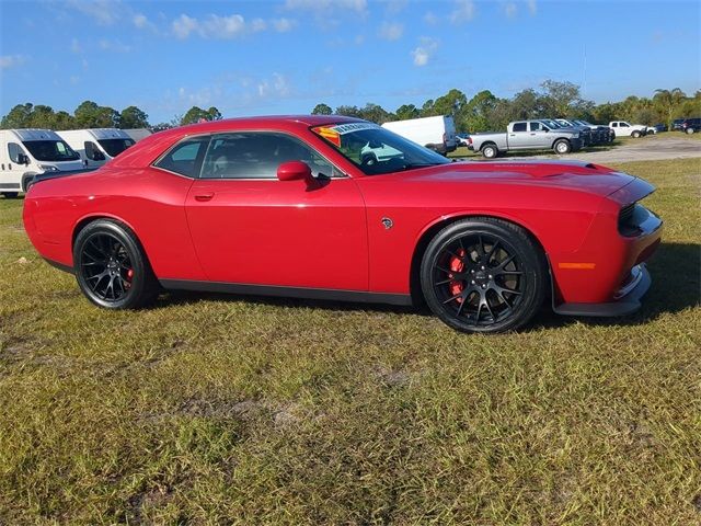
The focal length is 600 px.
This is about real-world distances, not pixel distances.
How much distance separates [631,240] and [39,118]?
66.2m

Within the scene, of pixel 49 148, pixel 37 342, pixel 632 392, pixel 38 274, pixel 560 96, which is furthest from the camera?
pixel 560 96

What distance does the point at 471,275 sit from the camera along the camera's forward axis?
364 centimetres

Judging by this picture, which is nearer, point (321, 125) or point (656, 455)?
point (656, 455)

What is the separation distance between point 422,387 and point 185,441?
1157 mm

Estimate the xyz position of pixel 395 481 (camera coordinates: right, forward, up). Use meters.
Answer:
(0.17, 2.28, -0.84)

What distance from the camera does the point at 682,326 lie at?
353 cm

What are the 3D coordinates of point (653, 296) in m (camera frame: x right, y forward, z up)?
(2.09, 4.12, -0.23)

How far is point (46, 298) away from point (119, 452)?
3083mm

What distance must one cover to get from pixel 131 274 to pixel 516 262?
2.87m

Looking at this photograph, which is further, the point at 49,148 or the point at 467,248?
the point at 49,148

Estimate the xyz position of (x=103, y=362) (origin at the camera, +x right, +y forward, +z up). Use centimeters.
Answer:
(-150, 361, -60)

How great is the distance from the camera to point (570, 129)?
2875cm

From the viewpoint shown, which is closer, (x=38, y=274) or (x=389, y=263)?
(x=389, y=263)

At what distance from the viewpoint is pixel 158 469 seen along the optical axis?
243 centimetres

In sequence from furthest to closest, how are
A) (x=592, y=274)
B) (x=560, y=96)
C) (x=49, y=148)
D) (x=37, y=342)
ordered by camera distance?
(x=560, y=96) > (x=49, y=148) > (x=37, y=342) > (x=592, y=274)

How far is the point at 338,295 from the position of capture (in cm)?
400

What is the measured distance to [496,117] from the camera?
203 ft

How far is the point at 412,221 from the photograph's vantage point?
3662 millimetres

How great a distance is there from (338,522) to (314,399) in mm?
911

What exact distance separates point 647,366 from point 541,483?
1.21 meters

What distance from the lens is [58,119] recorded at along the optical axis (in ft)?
189

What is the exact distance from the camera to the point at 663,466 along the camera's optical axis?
87.5 inches
